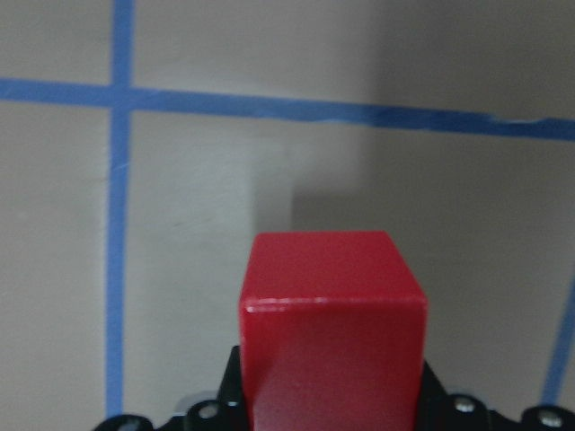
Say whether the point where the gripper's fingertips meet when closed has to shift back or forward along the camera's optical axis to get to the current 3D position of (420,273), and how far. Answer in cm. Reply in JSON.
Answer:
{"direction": "forward", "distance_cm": 4.8}

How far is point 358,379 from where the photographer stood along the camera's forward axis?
0.10 meters

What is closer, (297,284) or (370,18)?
(297,284)

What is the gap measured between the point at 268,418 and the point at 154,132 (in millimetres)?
138

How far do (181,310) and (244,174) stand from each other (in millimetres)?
79

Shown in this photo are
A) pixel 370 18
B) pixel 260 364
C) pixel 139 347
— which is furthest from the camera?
pixel 139 347

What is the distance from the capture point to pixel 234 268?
0.690 feet

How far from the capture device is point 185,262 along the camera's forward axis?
0.21m

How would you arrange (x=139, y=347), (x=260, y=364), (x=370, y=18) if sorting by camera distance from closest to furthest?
(x=260, y=364)
(x=370, y=18)
(x=139, y=347)

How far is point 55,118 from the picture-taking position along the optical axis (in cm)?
19.5

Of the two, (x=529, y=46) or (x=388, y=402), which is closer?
(x=388, y=402)

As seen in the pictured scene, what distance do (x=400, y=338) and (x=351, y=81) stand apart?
12.5 cm

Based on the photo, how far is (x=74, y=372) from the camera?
0.23m

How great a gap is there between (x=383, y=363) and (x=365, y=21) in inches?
5.69

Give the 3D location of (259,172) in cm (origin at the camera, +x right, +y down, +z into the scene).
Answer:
(-1.5, -2.1, 19.9)

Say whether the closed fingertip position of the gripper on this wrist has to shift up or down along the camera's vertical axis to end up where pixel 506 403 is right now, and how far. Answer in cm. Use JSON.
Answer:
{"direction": "down", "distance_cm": 4.4}

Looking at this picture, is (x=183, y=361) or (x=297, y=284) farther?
(x=183, y=361)

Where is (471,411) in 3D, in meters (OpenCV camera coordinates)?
(0.045, 0.049, 0.104)

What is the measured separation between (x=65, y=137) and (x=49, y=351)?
11.6 centimetres

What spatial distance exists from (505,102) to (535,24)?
3.4 centimetres

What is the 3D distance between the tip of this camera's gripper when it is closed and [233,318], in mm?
71

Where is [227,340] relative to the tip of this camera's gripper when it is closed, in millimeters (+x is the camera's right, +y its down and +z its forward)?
(-45, 8, 60)

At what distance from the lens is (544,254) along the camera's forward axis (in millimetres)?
204

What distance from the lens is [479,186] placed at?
197mm

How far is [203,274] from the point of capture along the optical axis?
212 mm

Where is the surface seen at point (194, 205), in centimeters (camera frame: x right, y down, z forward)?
(-4.7, -0.6, 20.3)

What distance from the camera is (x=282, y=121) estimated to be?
0.19 metres
